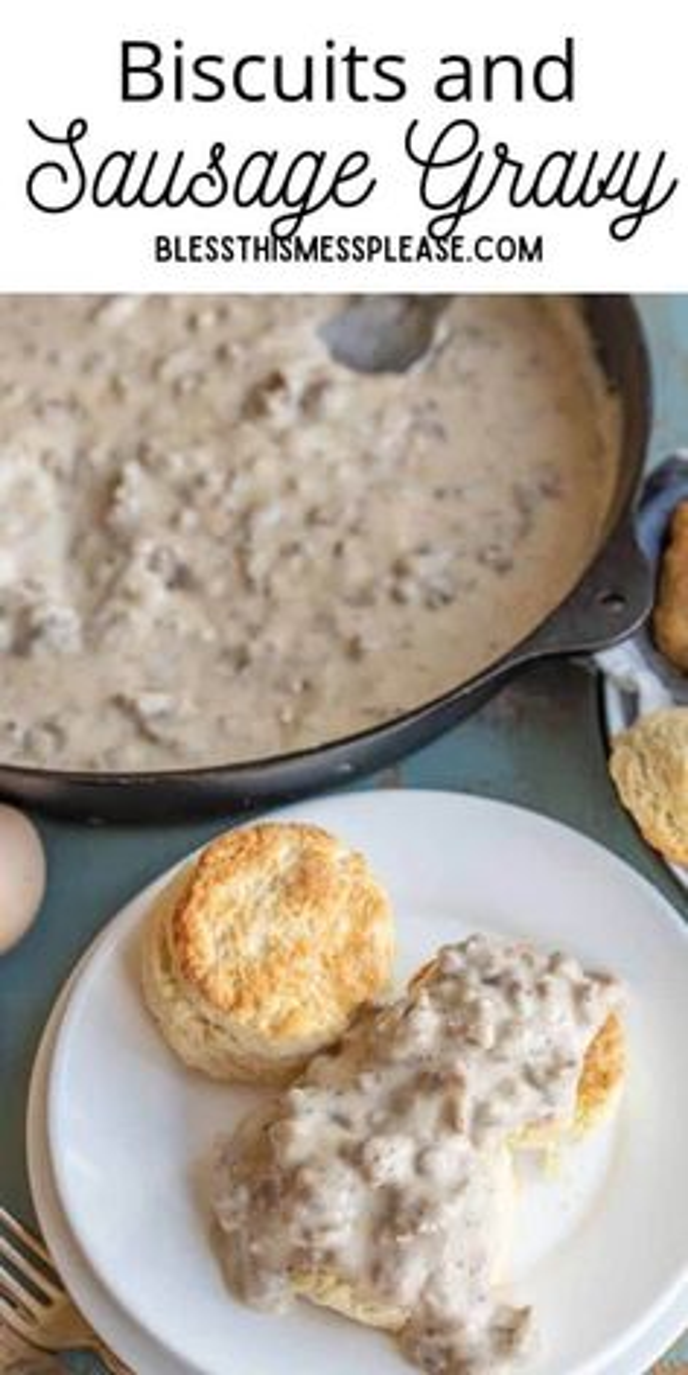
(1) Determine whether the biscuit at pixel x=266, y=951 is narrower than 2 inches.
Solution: No
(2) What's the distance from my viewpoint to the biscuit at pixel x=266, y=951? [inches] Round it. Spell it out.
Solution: Thirty-six inches
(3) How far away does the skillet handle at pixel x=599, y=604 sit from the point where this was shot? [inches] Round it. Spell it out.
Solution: Thirty-nine inches
